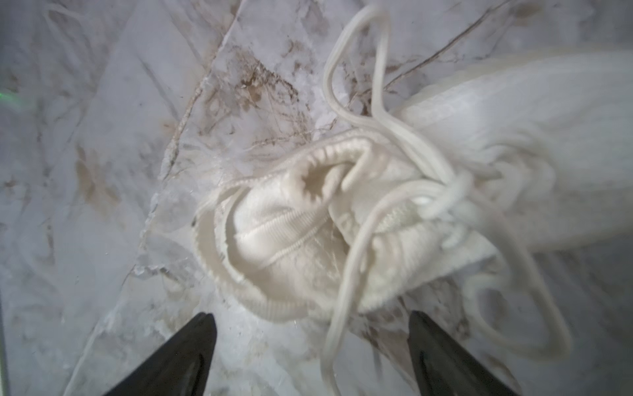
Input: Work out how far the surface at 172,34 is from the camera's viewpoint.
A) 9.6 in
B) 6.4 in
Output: B)
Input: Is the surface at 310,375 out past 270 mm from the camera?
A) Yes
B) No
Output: B)
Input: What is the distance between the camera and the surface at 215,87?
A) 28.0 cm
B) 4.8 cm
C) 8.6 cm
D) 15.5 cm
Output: D)
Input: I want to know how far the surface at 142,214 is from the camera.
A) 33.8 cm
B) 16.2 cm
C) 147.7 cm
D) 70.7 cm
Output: B)
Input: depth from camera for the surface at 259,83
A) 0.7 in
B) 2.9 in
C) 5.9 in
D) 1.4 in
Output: C)
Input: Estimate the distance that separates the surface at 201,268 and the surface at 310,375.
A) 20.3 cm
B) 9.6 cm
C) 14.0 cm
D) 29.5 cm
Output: B)
